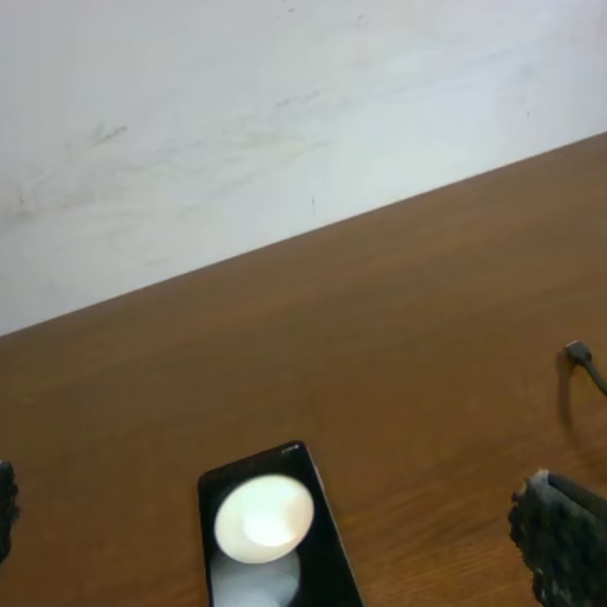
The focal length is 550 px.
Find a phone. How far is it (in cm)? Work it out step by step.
Position in the image: (307, 579)
Opposite edges: (206, 564), (334, 521)
Apparent size = √((334 - 206)² + (564 - 521)²) = 135 px
Physical size ≈ 7.1 cm
Distance = focal length × physical size / apparent size = 550 × 7.1 / 135 = 28.9 cm
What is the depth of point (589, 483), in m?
0.270
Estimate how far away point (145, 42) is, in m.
0.528
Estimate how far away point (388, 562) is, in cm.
26.4
